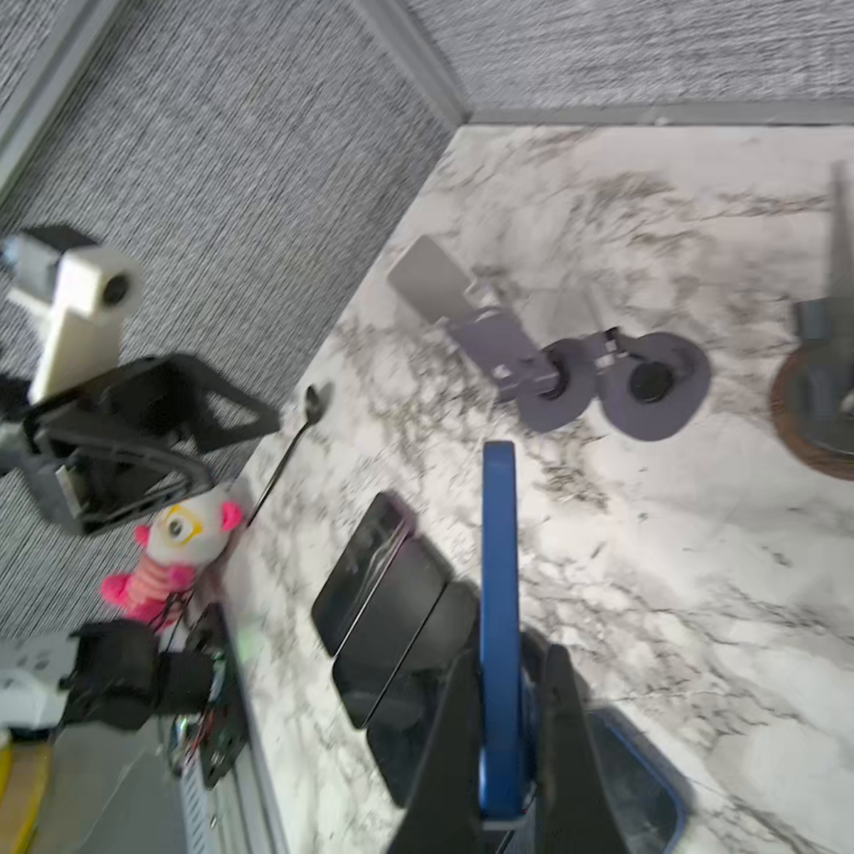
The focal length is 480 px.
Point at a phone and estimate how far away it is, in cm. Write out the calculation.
Pixel: (386, 523)
Opposite edges: (319, 634), (400, 504)
Size in pixels = sqrt((400 - 319)**2 + (634 - 504)**2) = 153 px
Actual size ~ 14.6 cm
Depth = focal length * actual size / size in pixels = 480 * 14.6 / 153 = 45.8 cm
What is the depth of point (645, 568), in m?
0.317
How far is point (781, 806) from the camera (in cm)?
23.5
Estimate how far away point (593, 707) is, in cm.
30.5
